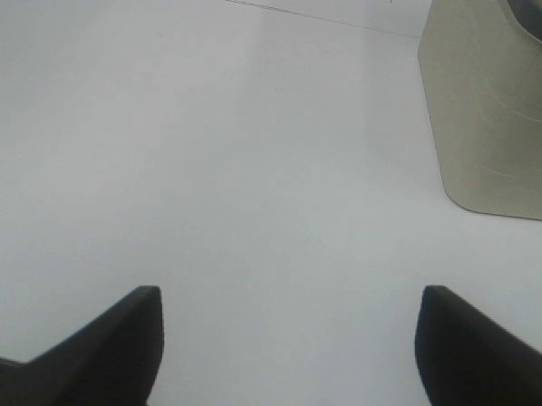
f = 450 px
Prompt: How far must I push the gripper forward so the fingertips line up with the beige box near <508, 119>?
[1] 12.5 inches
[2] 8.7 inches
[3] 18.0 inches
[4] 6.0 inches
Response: 2

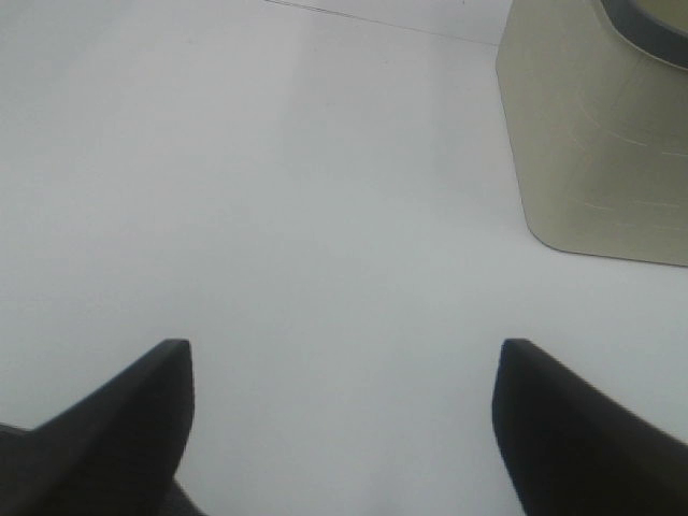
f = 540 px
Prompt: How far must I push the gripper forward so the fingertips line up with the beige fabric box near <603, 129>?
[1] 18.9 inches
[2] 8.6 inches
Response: 2

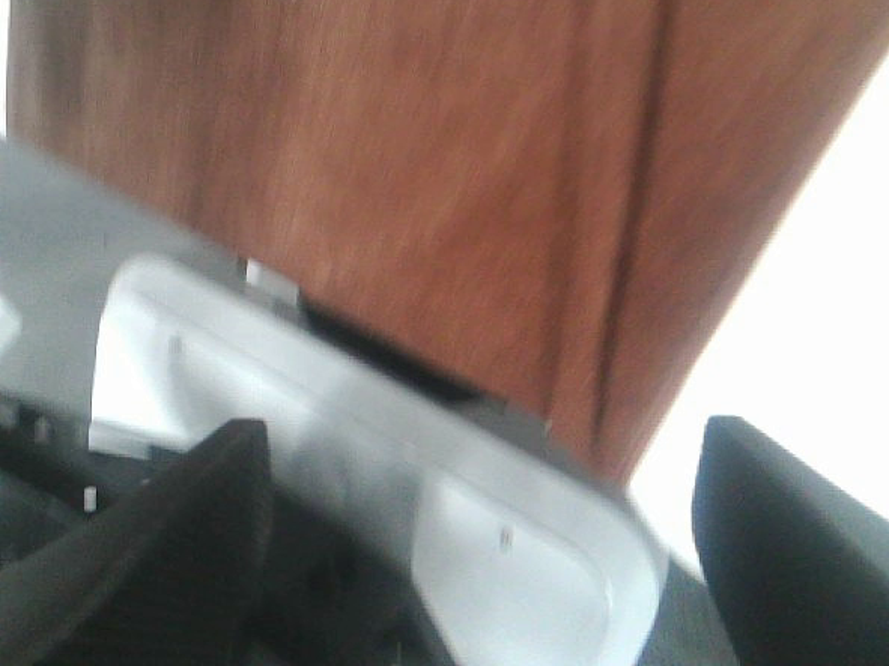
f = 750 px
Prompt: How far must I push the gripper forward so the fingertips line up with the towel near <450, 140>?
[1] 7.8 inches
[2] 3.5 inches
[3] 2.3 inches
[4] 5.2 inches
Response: 2

